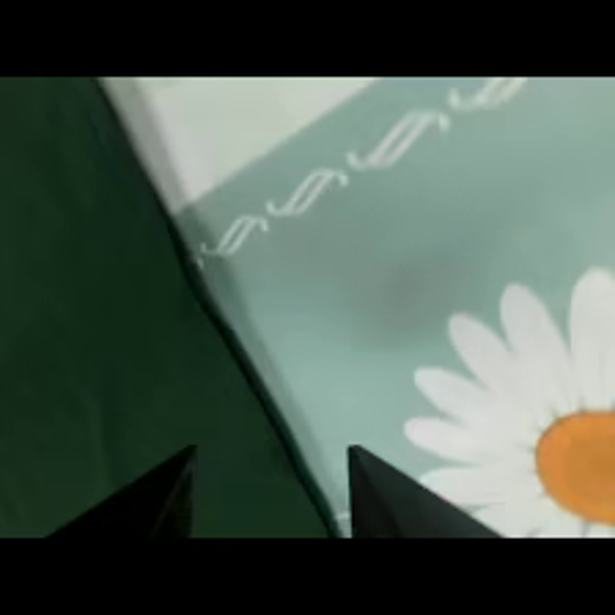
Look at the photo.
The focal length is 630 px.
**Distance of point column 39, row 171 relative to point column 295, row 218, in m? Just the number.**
0.105

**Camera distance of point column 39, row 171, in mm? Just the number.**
248

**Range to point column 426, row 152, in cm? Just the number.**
19.1

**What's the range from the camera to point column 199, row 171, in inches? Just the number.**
9.5

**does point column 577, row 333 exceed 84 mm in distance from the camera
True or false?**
True.

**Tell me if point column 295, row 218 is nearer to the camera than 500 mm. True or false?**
True.

